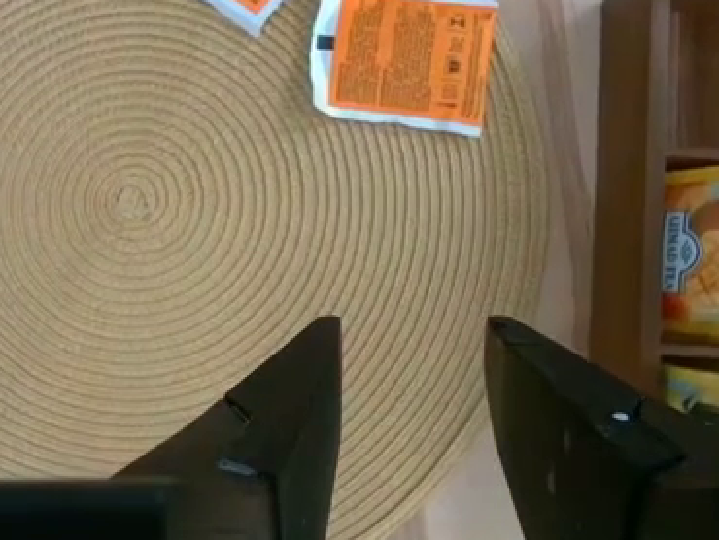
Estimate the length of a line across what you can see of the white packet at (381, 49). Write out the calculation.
True size ~ 8.0 cm
Edge pixels: (314, 38), (488, 67)
Size in the image = sqrt((488 - 314)**2 + (67 - 38)**2) = 176 px
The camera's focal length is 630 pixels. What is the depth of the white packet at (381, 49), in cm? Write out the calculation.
Depth = focal length * true size / size in the image = 630 * 8.0 / 176 = 28.6 cm
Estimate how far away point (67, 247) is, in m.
0.278
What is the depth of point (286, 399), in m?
0.073
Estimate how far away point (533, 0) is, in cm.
29.6
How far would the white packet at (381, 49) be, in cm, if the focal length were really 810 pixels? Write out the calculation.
Depth = focal length * true size / size in the image = 810 * 8.0 / 176 = 36.8 cm
